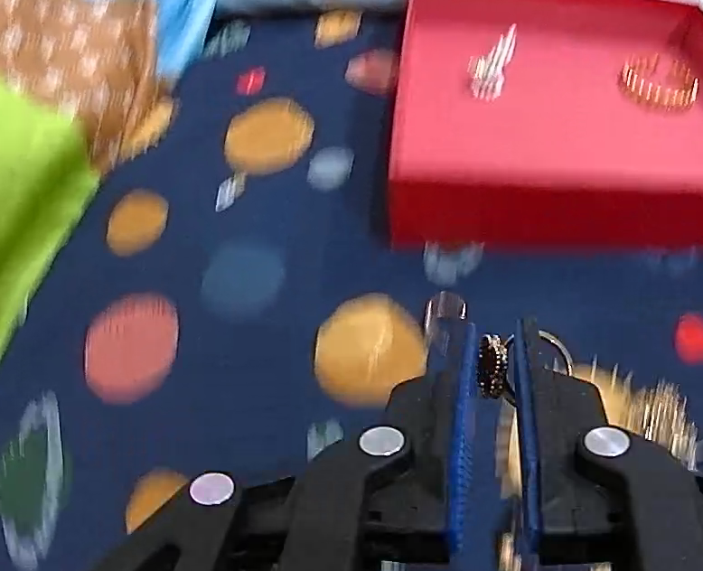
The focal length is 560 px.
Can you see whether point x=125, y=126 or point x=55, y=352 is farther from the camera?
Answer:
Point x=125, y=126.
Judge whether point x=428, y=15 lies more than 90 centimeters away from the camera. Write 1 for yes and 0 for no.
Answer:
0
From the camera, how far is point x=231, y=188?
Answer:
About 29.7 centimeters.
